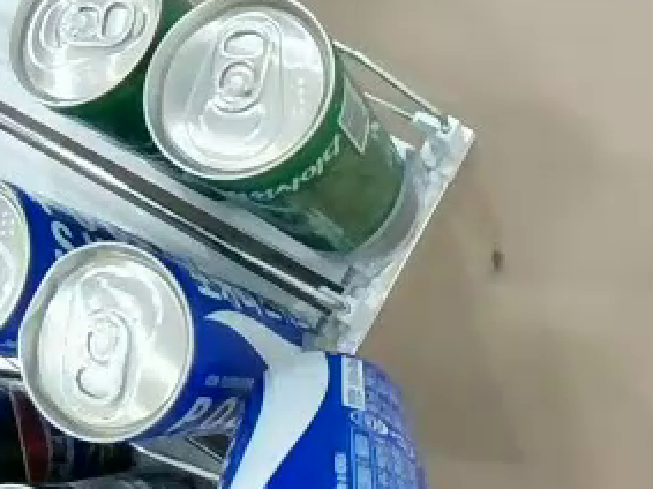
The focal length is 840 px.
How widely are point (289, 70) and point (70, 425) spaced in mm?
108

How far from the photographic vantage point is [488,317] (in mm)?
326

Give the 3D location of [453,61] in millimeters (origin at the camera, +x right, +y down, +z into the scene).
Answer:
(54, -79, 349)

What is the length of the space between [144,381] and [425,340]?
0.15m

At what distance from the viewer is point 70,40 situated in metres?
0.23

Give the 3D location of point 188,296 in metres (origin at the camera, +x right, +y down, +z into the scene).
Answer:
(-0.035, 0.013, 0.207)

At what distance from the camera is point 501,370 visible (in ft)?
1.05

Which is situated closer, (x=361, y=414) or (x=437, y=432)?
(x=361, y=414)

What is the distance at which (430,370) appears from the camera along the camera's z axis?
0.33m

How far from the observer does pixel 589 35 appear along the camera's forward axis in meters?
0.34

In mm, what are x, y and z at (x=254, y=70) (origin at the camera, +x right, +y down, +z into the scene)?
(-18, -45, 212)

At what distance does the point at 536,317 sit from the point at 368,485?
197 mm

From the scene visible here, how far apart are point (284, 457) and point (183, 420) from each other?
0.07 metres

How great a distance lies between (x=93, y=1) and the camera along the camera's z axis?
0.23m

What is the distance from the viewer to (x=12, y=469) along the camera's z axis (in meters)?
0.25

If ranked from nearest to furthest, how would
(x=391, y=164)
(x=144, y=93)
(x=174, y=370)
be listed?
(x=174, y=370) < (x=144, y=93) < (x=391, y=164)

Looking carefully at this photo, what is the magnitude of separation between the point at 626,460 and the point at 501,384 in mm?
58

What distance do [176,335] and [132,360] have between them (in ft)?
0.04

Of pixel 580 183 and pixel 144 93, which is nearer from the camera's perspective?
pixel 144 93

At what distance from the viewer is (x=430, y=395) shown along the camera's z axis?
1.068 feet

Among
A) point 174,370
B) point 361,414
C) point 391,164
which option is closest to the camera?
point 361,414

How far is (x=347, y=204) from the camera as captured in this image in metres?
0.26

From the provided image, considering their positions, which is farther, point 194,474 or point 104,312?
point 194,474
